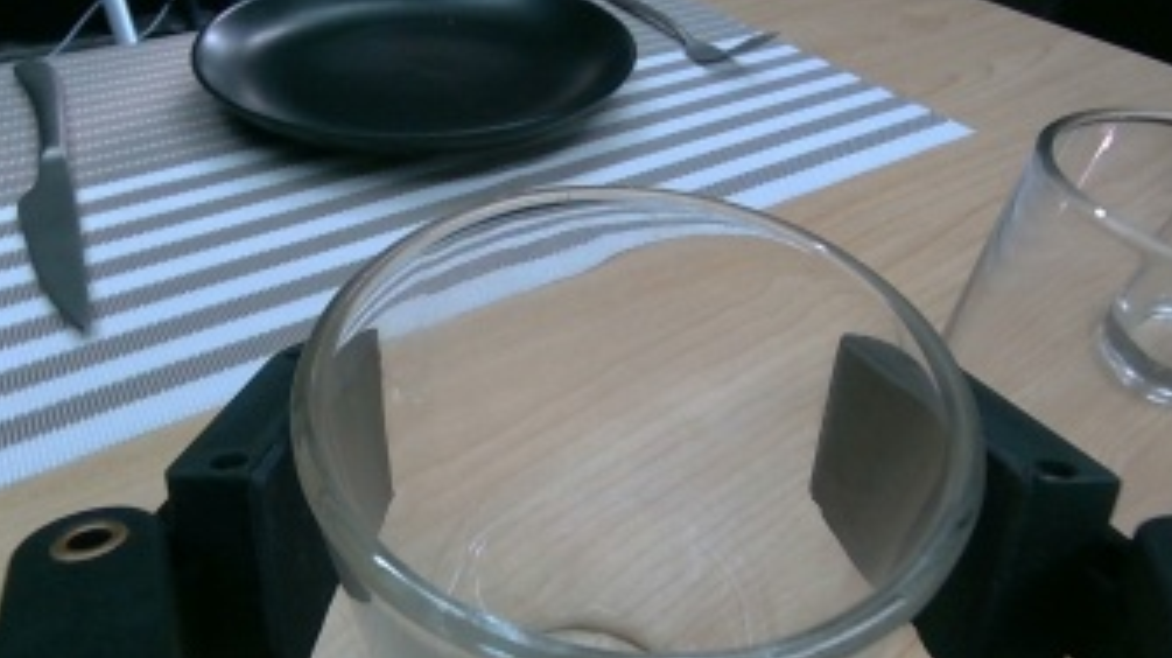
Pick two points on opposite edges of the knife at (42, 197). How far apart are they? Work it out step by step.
True size ≈ 2.2 cm
Opposite edges: (19, 200), (74, 193)
Apparent size = √((74 − 19)² + (200 − 193)²) = 55 px
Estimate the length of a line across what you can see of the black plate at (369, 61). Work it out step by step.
True size ≈ 20.2 cm
Opposite edges: (194, 63), (631, 63)
Apparent size = 631 − 194 = 437 px
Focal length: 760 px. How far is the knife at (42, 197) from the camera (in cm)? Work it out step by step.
Distance = focal length × true size / apparent size = 760 × 2.2 / 55 = 30.4 cm
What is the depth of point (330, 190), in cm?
31.8
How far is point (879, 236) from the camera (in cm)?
31.1
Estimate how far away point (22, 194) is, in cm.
30.8
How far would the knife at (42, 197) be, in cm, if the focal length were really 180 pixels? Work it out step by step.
Distance = focal length × true size / apparent size = 180 × 2.2 / 55 = 7.2 cm
